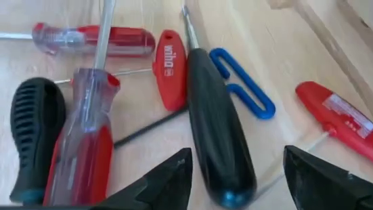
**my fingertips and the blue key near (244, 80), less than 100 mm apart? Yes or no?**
Yes

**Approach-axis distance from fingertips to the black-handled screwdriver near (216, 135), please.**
Still 1.2 cm.

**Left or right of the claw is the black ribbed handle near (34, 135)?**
Left!

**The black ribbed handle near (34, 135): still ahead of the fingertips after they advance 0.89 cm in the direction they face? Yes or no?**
Yes

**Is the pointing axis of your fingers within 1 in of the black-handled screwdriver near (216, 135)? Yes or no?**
Yes

